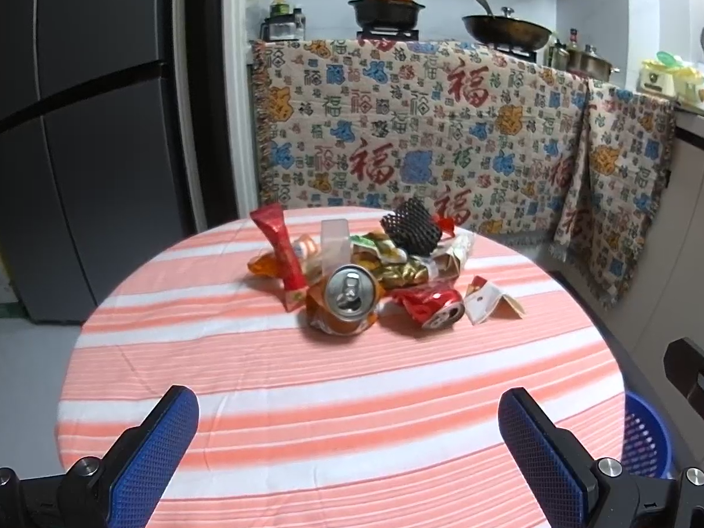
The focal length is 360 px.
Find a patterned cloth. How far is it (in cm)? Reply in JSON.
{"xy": [419, 136], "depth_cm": 85.4}
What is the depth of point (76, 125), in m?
0.666
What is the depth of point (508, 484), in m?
0.238
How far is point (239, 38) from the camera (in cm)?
64.1
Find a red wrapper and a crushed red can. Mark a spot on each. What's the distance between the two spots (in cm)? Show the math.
Red wrapper: at (283, 252), depth ≈ 41.1 cm
Crushed red can: at (434, 310), depth ≈ 36.1 cm
Gap across the image ≈ 17.5 cm
Depth gap = 41.1 - 36.1 = 5.0 cm
Straight-line distance = √(gap across the image² + depth gap²) = √(17.5² + 5.0²) = 18.2 cm
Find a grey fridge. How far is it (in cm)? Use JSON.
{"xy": [77, 107], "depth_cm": 64.0}
